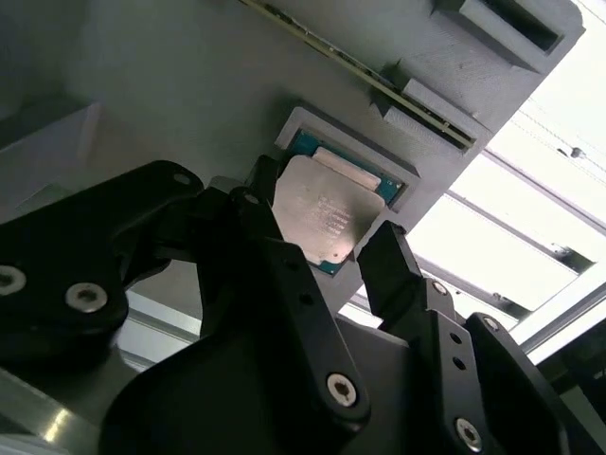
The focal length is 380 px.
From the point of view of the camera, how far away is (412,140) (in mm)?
150

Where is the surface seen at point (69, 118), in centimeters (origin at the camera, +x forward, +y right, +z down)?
(13.7, -8.6, -4.0)

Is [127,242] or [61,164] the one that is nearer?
[127,242]

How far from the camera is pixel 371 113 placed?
146 millimetres

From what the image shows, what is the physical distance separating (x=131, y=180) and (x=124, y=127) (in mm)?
73

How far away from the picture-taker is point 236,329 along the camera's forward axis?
2.96 inches

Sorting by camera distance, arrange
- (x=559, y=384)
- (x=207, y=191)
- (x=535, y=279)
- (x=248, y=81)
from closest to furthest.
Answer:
(x=207, y=191) → (x=248, y=81) → (x=535, y=279) → (x=559, y=384)

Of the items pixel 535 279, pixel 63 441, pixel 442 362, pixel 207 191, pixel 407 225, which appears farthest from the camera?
pixel 535 279

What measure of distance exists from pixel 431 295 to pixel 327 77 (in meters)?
0.087

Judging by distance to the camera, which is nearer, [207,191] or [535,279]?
[207,191]

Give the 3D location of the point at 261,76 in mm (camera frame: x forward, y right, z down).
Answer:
(141, -15, -56)

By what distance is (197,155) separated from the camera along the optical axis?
0.159 meters

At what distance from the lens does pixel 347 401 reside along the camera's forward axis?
6.1cm

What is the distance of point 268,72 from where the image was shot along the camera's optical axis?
14.0cm

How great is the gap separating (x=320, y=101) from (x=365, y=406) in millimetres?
114

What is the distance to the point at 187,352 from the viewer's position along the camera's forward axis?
6.6 centimetres

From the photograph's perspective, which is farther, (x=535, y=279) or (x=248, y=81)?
(x=535, y=279)

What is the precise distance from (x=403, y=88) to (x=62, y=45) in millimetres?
125

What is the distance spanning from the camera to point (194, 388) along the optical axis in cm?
5.9

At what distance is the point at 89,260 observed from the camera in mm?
68

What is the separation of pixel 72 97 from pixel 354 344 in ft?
0.473

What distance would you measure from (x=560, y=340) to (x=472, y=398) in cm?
18.4

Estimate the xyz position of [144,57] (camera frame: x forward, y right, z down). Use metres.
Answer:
(0.139, -0.059, -0.063)
